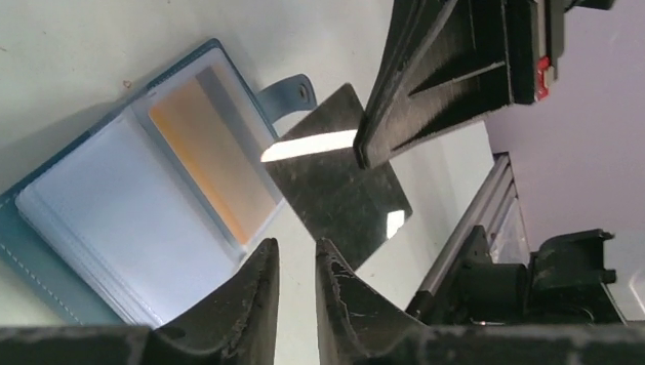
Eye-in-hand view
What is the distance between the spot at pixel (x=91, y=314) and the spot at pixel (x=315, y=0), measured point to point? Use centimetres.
Close to 27.0 cm.

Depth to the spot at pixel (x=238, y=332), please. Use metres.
0.072 m from the camera.

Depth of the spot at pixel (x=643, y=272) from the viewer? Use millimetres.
364 mm from the camera.

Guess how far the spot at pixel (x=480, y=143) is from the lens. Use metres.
0.620 m or so.

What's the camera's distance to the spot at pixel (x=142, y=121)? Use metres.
Maybe 0.193 m.

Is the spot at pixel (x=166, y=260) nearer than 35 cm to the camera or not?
Yes

